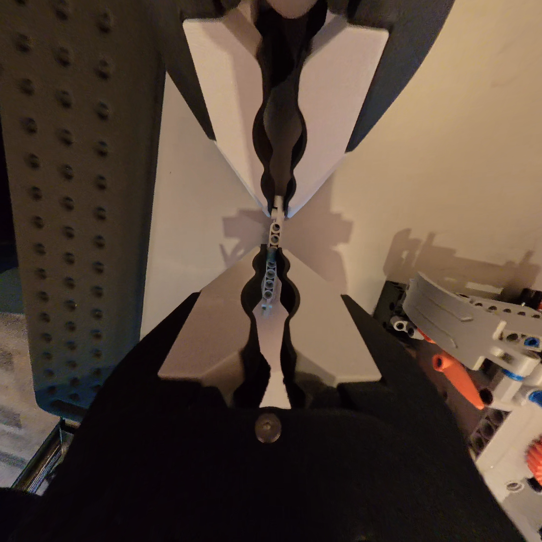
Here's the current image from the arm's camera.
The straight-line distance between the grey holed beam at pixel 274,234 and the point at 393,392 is 11 cm.
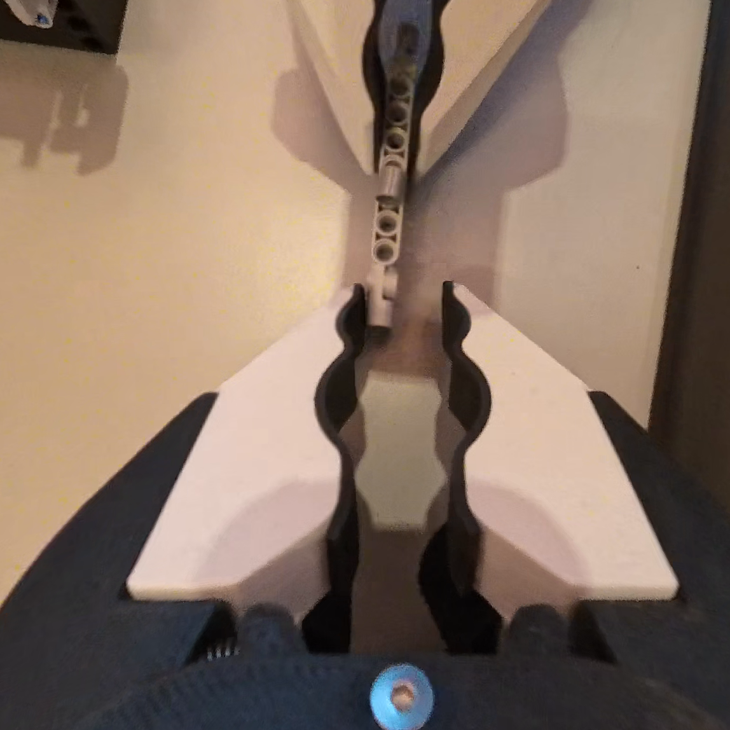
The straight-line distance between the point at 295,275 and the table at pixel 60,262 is 7 cm.
